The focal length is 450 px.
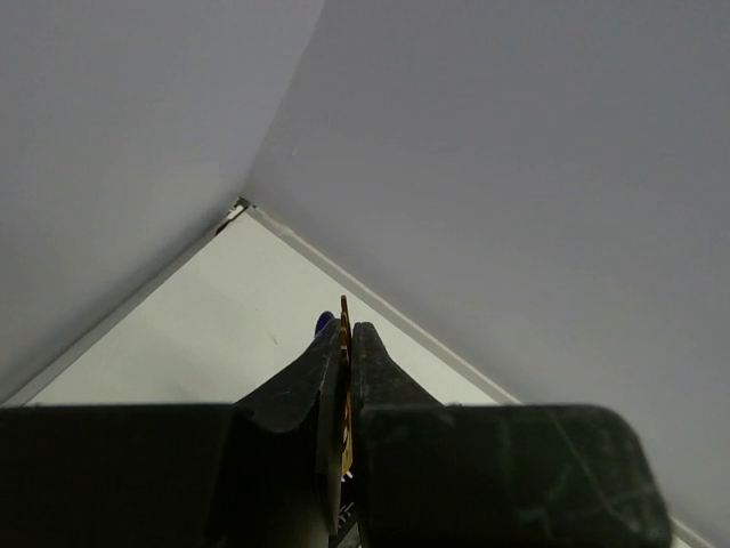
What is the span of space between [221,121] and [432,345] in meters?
0.403

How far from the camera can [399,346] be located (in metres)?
0.596

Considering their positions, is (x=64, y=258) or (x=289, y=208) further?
(x=289, y=208)

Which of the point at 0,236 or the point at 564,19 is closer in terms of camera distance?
the point at 0,236

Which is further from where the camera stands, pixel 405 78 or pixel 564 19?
pixel 405 78

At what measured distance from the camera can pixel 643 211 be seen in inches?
17.39

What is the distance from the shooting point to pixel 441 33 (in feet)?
1.346

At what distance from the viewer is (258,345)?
1.591 ft

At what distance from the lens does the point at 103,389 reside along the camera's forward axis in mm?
381

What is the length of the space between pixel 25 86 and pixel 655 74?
1.442ft

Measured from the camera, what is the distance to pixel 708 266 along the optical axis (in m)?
0.451

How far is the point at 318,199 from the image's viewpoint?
577mm

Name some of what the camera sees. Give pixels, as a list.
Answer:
- thin gold utensil (343,311)

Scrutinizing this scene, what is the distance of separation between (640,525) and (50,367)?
0.464m

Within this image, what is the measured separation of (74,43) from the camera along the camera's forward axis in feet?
0.665

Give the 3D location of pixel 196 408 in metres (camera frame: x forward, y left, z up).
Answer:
(0.035, 0.013, -0.010)

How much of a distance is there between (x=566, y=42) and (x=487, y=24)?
0.070m

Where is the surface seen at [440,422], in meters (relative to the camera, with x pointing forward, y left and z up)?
(0.033, -0.005, -0.011)
